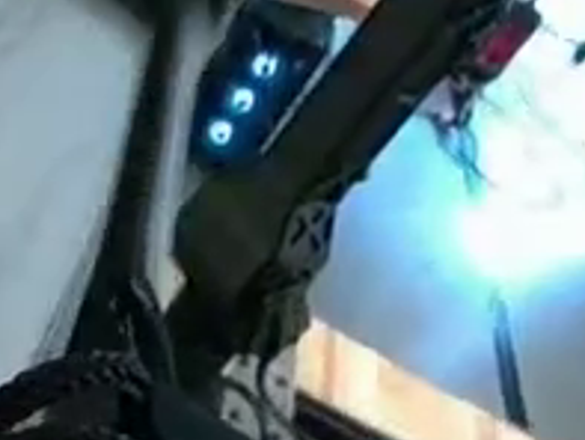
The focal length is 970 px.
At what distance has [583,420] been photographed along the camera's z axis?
303.7cm

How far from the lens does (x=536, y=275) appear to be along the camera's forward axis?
3603 millimetres

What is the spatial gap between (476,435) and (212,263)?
32.7cm

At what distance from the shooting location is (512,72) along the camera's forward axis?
493.1cm

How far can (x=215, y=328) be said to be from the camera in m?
0.592

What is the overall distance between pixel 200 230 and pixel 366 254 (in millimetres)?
2539

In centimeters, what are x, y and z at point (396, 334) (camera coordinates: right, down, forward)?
(27.5, 32.6, 285.3)

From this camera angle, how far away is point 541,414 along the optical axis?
2.941 meters

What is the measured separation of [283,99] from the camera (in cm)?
276.3

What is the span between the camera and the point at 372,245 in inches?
124.35

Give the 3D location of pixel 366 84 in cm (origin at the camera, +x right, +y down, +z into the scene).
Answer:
(3.5, -6.9, 52.4)

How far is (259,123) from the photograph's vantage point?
279.4 cm

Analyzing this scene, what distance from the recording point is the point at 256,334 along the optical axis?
0.598 m

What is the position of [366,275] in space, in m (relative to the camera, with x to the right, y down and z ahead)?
(0.203, 0.167, 3.011)
